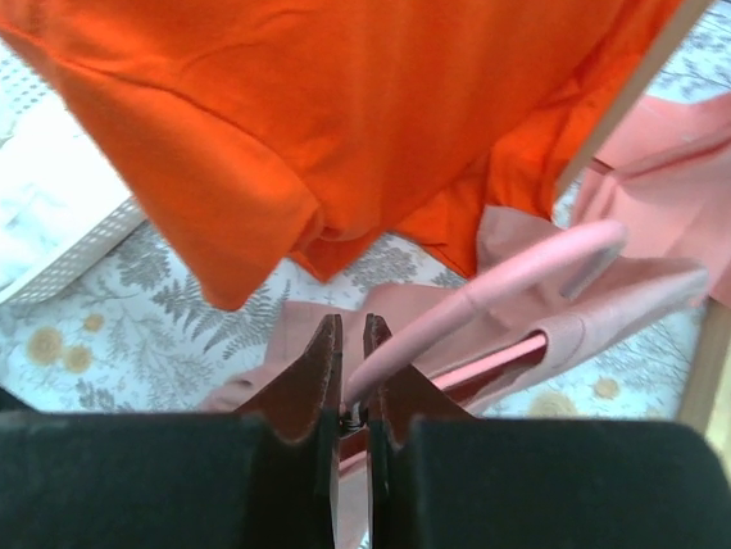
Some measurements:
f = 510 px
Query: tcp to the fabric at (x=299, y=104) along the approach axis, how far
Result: Depth-wise, along the approach, the fabric at (x=299, y=104) lies in front of the fingers by 10.2cm.
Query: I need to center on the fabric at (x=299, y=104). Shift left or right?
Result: Relative to the gripper, the fabric at (x=299, y=104) is on the left.
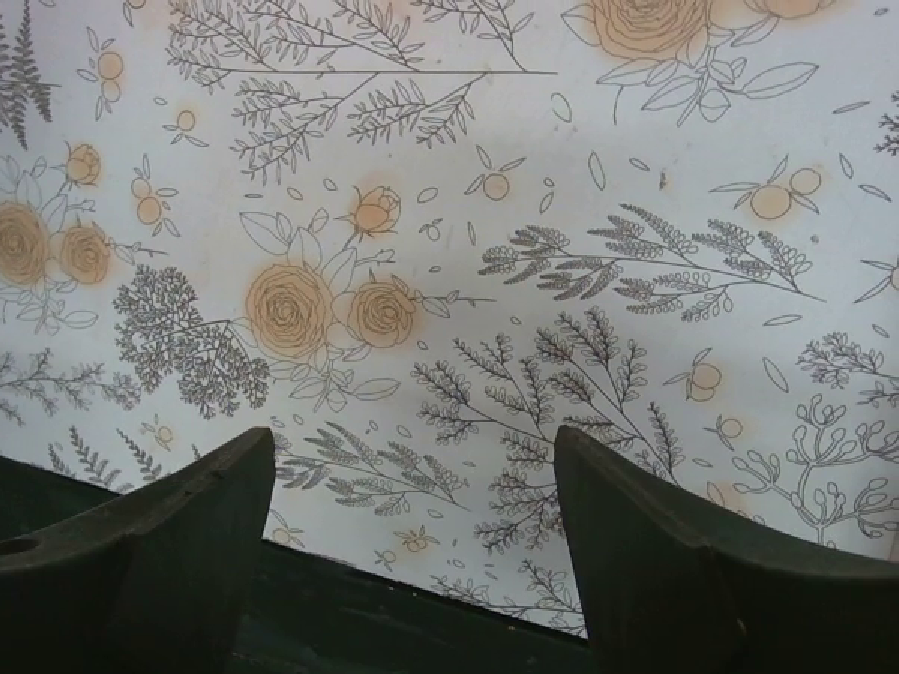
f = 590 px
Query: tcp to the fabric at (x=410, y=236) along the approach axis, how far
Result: Depth-wise, along the approach, the fabric lies in front of the fingers by 10.0cm.
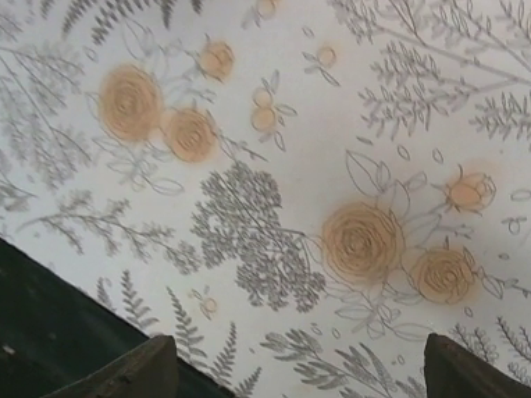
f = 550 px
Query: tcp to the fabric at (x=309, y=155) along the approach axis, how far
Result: Depth-wise, along the approach, the fabric lies in front of the fingers by 13.3cm.
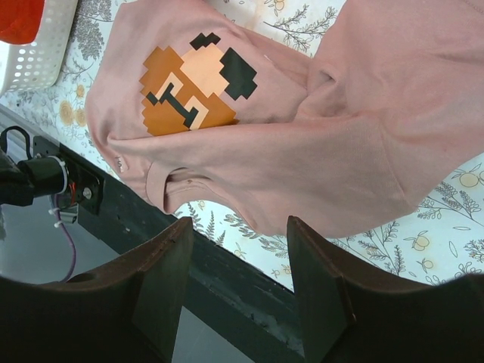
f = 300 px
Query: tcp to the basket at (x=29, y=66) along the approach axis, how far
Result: Depth-wise, along the approach, the basket lies in front of the fingers by 30.1cm.
